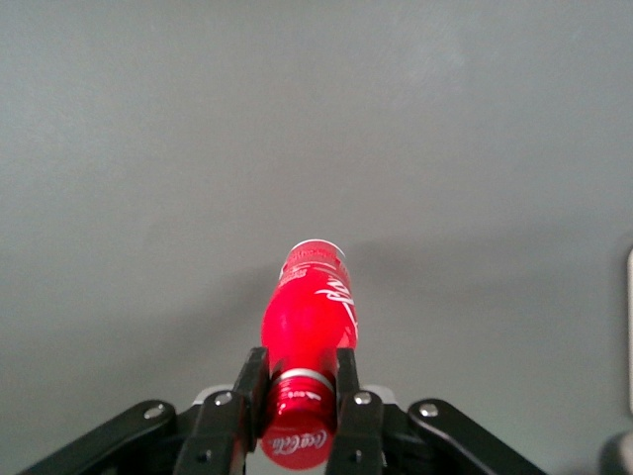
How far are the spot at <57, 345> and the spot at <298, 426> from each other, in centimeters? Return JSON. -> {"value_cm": 39.9}
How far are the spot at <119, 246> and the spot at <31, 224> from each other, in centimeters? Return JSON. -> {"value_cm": 8.6}
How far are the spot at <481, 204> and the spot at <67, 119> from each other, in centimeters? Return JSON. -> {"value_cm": 43.7}
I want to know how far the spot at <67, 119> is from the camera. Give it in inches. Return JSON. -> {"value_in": 14.4}
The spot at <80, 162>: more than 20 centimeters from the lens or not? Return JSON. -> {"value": true}
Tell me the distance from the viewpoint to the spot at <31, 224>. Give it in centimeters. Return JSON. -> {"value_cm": 37.9}
